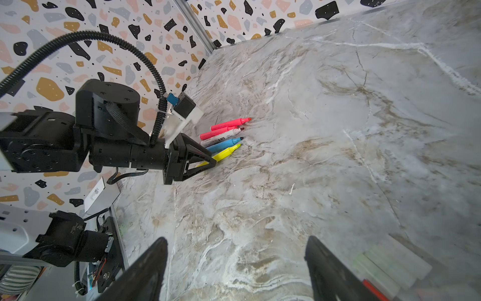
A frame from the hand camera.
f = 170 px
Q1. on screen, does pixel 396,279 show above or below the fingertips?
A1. Pixel 396,279 appears below the fingertips in the picture.

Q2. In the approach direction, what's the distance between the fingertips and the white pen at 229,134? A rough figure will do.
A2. About 30 centimeters along the axis.

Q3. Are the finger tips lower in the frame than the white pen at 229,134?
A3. Yes.

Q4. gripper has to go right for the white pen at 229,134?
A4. No

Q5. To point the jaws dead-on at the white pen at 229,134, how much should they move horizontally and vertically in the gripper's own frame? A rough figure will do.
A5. Shift 2 centimeters to the left and 6 centimeters down.

